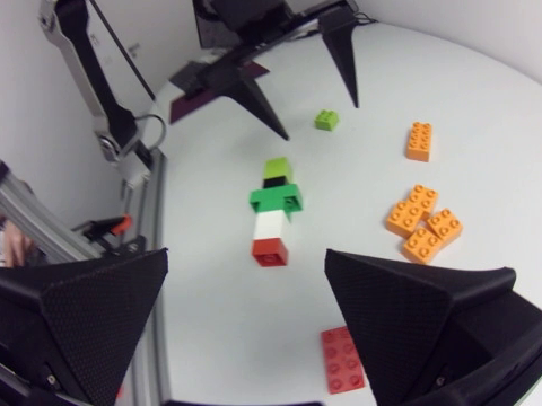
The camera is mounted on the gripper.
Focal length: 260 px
- Which one is more distant from the lens: the spot at <451, 76> or the spot at <158, 84>? Reply in plain English.
- The spot at <158, 84> is further.
- Which is the more faraway one, the spot at <223, 244> or the spot at <238, 84>? Reply in plain English.
- The spot at <223, 244> sits farther back.
- The spot at <390, 200> closer than 10 cm to the lens? True or false?
- False.
- How far is the spot at <158, 84> from the spot at <451, 76> in cm? No need to be exact. Reply in plain English.
- approx 279 cm
- Please estimate how far the spot at <368, 192> lies from the spot at <238, 84>. Report lengths in cm. No need to be exact. Reply in plain English.
- Best guess: 20 cm.
